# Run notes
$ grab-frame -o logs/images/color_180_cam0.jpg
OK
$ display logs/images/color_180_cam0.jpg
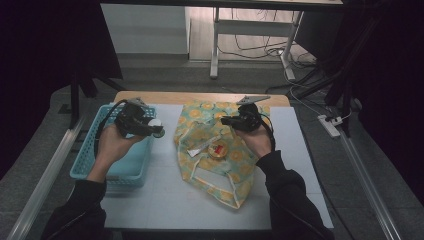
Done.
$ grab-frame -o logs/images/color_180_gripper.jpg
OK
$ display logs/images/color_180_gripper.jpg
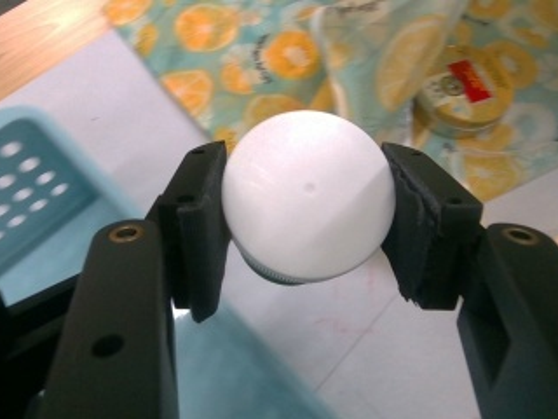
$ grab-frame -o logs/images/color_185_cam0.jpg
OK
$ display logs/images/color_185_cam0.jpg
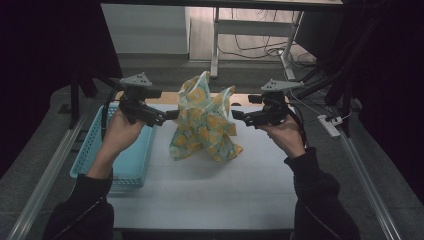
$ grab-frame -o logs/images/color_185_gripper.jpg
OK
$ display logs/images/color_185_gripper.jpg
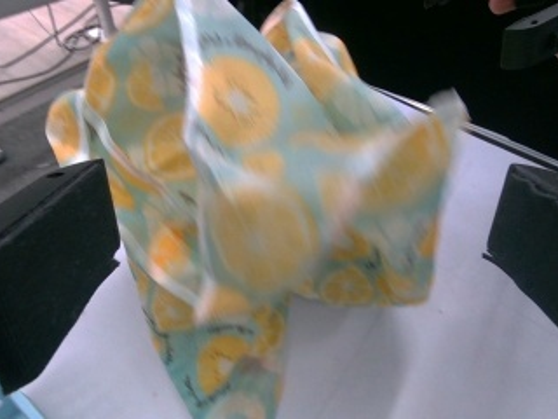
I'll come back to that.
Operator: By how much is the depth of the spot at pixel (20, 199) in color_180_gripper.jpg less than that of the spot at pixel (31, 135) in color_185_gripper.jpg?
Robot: 1.175 metres
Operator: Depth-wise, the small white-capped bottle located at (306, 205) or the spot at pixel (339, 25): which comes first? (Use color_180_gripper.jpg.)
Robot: the small white-capped bottle located at (306, 205)
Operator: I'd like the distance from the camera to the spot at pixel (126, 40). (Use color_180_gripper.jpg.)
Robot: about 0.302 metres
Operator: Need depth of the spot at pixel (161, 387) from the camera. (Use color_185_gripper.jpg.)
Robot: about 0.310 metres
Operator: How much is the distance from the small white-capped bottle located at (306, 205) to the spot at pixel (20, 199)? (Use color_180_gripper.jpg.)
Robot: about 0.205 metres
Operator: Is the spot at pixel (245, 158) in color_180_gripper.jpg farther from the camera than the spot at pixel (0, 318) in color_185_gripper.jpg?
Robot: yes
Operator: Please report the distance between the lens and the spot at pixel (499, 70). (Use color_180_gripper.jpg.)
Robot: about 0.280 metres
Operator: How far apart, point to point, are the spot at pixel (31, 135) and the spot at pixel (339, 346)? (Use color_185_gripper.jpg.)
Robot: about 1.481 metres
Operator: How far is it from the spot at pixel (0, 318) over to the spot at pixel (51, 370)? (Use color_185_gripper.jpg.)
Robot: about 0.316 metres
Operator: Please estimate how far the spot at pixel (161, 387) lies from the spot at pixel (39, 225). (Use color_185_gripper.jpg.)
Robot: about 0.291 metres
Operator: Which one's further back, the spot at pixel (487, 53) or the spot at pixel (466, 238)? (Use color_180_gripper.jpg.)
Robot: the spot at pixel (487, 53)
